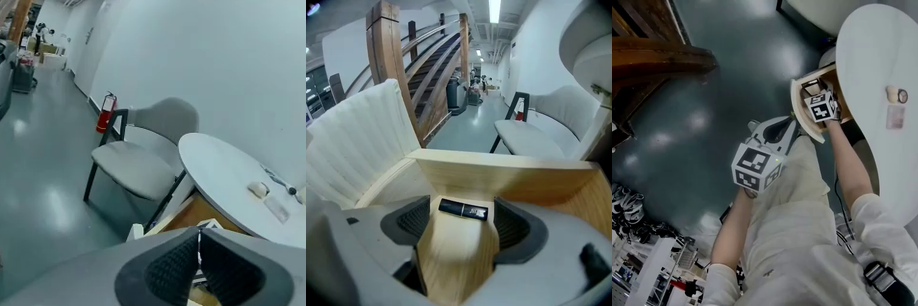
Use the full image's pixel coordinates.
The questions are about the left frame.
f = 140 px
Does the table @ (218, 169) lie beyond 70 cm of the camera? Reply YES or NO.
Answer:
NO
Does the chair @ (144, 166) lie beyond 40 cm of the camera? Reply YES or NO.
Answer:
YES
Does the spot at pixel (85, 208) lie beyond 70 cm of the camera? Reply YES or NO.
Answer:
YES
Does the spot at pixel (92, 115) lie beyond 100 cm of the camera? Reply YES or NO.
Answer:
YES
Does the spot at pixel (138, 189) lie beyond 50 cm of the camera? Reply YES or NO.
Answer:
YES
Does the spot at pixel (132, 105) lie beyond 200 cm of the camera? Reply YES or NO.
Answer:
NO
